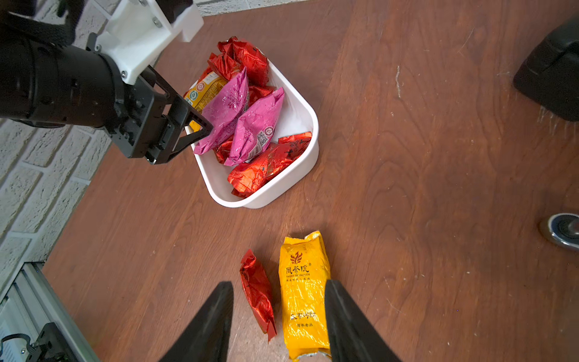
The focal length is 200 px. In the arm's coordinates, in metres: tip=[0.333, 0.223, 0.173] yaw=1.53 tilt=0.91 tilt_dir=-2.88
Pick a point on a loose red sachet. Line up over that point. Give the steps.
Loose red sachet: pixel (258, 295)
Spot straight below the gripper: (331, 279)
Error right in the image ~ -0.070 m
Error up in the image ~ -0.014 m
Image right, in the arm's axes = (cos(yaw), sin(yaw)) = (cos(1.53), sin(1.53)) = (0.041, 0.999)
Image up, in the arm's axes = (-sin(yaw), cos(yaw)) = (-0.999, 0.041)
Move = error right * image right + error up * image up = -0.070 * (0.041, 0.999) + (-0.014) * (-0.999, 0.041) = (0.011, -0.071) m
New position = tip + move = (0.333, 0.223) + (0.011, -0.071) = (0.344, 0.152) m
Length of the move = sqrt(0.011**2 + (-0.071)**2) = 0.072 m
Already lined up (within 0.02 m)? 0.072 >= 0.02, so no
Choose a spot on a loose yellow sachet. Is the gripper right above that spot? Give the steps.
Loose yellow sachet: pixel (302, 290)
Spot straight below the gripper: (331, 279)
Error right in the image ~ -0.026 m
Error up in the image ~ -0.009 m
Image right, in the arm's axes = (cos(yaw), sin(yaw)) = (cos(1.53), sin(1.53)) = (0.041, 0.999)
Image up, in the arm's axes = (-sin(yaw), cos(yaw)) = (-0.999, 0.041)
Move = error right * image right + error up * image up = -0.026 * (0.041, 0.999) + (-0.009) * (-0.999, 0.041) = (0.008, -0.026) m
New position = tip + move = (0.333, 0.223) + (0.008, -0.026) = (0.341, 0.197) m
Length of the move = sqrt(0.008**2 + (-0.026)**2) = 0.027 m
Lined up (within 0.02 m)? 0.027 >= 0.02, so no
